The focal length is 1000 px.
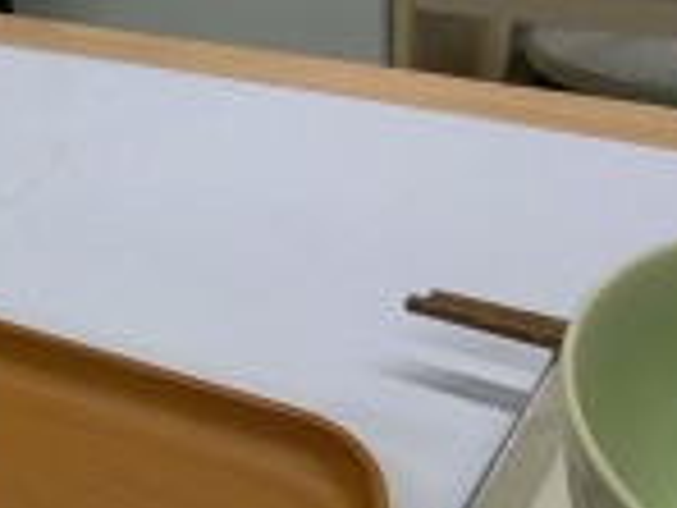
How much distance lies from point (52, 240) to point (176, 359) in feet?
0.297

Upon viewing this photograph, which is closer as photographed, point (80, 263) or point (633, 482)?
point (633, 482)

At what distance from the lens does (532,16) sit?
4.797ft

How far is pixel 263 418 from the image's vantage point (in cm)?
24.6

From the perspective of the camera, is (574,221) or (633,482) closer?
(633,482)

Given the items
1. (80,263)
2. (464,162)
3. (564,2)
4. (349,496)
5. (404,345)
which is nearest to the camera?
(349,496)

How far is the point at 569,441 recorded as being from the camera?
0.528 feet

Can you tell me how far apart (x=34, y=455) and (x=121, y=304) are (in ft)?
0.242

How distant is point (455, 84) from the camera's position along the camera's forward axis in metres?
0.522

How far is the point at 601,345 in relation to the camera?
7.32 inches

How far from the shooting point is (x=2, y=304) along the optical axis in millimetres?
311

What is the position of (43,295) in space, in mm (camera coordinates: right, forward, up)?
(-94, 316, -14)

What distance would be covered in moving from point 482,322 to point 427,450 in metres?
0.041

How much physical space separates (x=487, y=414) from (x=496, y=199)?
12.3cm

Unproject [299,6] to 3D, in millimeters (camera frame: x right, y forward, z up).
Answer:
(-61, 1574, 381)

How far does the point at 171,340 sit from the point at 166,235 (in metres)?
0.065

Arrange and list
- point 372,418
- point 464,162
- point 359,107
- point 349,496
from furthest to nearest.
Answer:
1. point 359,107
2. point 464,162
3. point 372,418
4. point 349,496

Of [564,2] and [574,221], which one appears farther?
[564,2]

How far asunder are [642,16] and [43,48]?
40.40 inches

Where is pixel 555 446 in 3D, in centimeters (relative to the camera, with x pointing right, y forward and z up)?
(5.4, 24.6, -4.8)

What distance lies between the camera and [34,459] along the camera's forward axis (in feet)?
0.796

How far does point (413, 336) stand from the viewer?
291mm

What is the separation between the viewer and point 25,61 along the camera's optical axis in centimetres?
50.9
